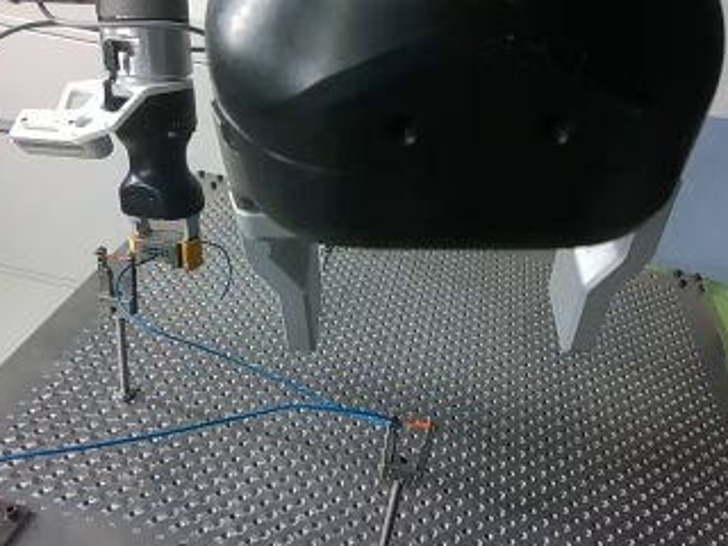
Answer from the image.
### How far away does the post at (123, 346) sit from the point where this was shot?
66.7 cm

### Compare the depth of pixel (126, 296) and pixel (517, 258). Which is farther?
Pixel (517, 258)

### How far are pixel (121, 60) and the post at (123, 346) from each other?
26.1 cm

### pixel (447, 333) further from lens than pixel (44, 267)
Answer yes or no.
No

